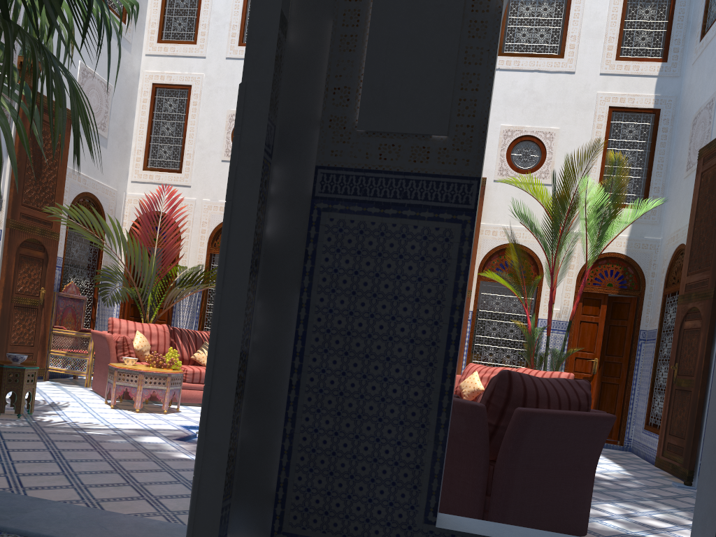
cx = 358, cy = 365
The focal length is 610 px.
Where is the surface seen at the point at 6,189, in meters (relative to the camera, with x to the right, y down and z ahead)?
(-2.96, -1.49, 5.17)

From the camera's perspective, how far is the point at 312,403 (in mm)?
1768

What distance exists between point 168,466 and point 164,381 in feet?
5.98

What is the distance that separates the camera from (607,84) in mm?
5981

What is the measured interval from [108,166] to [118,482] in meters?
4.99

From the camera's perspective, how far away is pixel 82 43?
8.92 ft

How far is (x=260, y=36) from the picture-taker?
149 cm

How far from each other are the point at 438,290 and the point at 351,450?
1.69 ft

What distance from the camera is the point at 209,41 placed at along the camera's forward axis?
671cm

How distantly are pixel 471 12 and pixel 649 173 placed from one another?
5.00 meters

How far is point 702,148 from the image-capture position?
4675 millimetres

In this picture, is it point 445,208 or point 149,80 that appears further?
point 149,80

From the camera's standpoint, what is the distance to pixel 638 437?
5.76m

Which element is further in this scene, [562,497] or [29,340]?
[29,340]

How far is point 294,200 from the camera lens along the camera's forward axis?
1.79m

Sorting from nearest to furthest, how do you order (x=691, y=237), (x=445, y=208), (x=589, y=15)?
(x=445, y=208), (x=691, y=237), (x=589, y=15)

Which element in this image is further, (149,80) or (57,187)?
(149,80)

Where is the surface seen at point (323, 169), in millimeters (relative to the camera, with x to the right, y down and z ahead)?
(-99, -561, 1757)

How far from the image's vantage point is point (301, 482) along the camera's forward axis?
69.9 inches

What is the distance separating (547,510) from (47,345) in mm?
5094

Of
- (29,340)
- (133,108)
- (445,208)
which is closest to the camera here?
(445,208)

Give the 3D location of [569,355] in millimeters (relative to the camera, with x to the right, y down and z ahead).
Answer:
(1893, -87, 5483)

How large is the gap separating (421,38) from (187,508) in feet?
5.85
